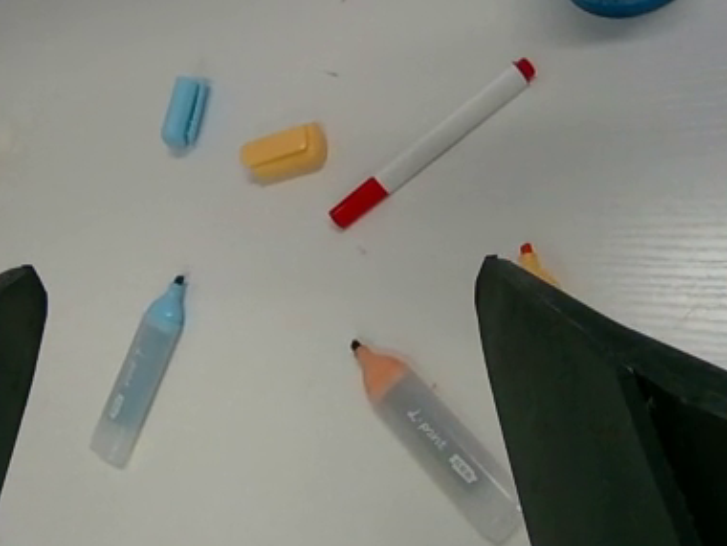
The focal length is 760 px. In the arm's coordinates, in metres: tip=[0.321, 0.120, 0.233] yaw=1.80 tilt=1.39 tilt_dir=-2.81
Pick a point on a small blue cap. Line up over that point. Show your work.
Small blue cap: pixel (180, 127)
Going straight down, the gripper lands at: (524, 434)
Offset right in the image ≈ -0.165 m
Offset up in the image ≈ 0.185 m
Image right, in the arm's axes = (cos(yaw), sin(yaw)) = (cos(1.80), sin(1.80)) = (-0.227, 0.974)
Image up, in the arm's axes = (-sin(yaw), cos(yaw)) = (-0.974, -0.227)
Move = offset right × image right + offset up × image up = -0.165 × (-0.227, 0.974) + 0.185 × (-0.974, -0.227) = (-0.143, -0.203) m
New position = tip + move = (0.321, 0.120) + (-0.143, -0.203) = (0.178, -0.083) m
Distance to move = √((-0.143)² + (-0.203)²) = 0.248 m
Lined up to begin with (within 0.02 m)? 0.248 ≥ 0.02, so no
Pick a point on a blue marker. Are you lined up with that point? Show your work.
Blue marker: pixel (159, 330)
Going straight down, the gripper lands at: (524, 434)
Offset right in the image ≈ -0.179 m
Offset up in the image ≈ 0.068 m
Image right, in the arm's axes = (cos(yaw), sin(yaw)) = (cos(1.80), sin(1.80)) = (-0.227, 0.974)
Image up, in the arm's axes = (-sin(yaw), cos(yaw)) = (-0.974, -0.227)
Move = offset right × image right + offset up × image up = -0.179 × (-0.227, 0.974) + 0.068 × (-0.974, -0.227) = (-0.026, -0.190) m
New position = tip + move = (0.321, 0.120) + (-0.026, -0.190) = (0.295, -0.070) m
Distance to move = √((-0.026)² + (-0.190)²) = 0.192 m
Lined up (within 0.02 m)? 0.192 ≥ 0.02, so no
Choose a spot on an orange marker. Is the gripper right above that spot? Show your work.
Orange marker: pixel (454, 458)
Going straight down, the gripper lands at: (524, 434)
Offset right in the image ≈ -0.029 m
Offset up in the image ≈ -0.008 m
Image right, in the arm's axes = (cos(yaw), sin(yaw)) = (cos(1.80), sin(1.80)) = (-0.227, 0.974)
Image up, in the arm's axes = (-sin(yaw), cos(yaw)) = (-0.974, -0.227)
Move = offset right × image right + offset up × image up = -0.029 × (-0.227, 0.974) + (-0.008) × (-0.974, -0.227) = (0.014, -0.026) m
New position = tip + move = (0.321, 0.120) + (0.014, -0.026) = (0.335, 0.094) m
Distance to move = √(0.014² + (-0.026)²) = 0.030 m
Lined up (within 0.02 m)? 0.030 ≥ 0.02, so no
